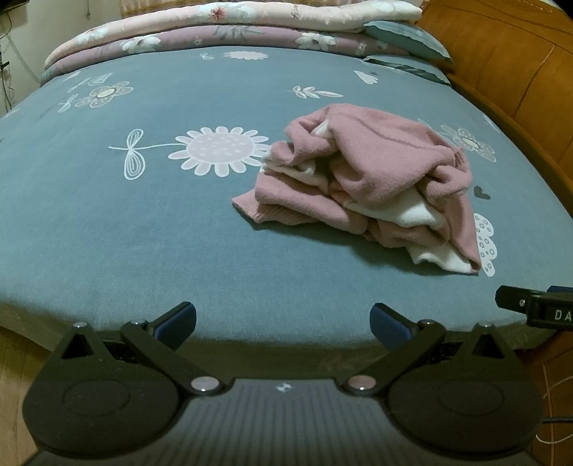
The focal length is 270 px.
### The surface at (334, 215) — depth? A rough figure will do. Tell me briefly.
Estimated at 25 cm.

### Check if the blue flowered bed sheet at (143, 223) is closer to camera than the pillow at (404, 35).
Yes.

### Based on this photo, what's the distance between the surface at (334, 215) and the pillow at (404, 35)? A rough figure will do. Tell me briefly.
Close to 108 cm.

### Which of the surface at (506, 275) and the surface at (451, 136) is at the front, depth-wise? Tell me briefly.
The surface at (506, 275) is closer to the camera.

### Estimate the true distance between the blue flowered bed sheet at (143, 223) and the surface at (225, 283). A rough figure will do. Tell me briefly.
It comes to 12 cm.

